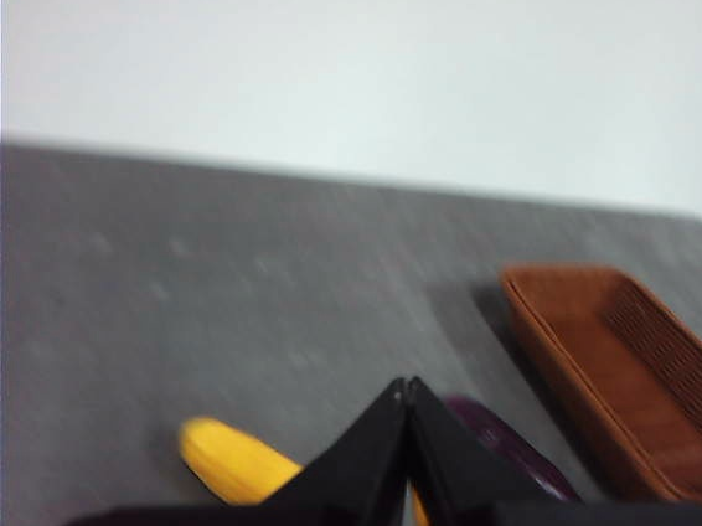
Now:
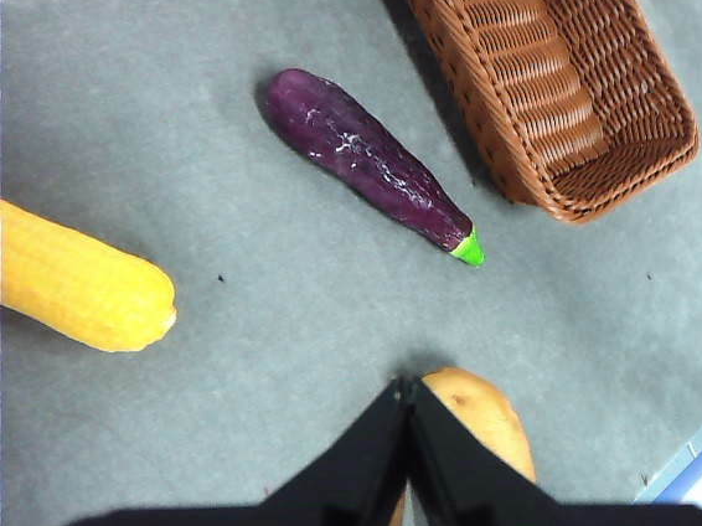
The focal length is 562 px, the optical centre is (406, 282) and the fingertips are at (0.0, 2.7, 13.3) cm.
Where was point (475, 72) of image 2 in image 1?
[592, 404]
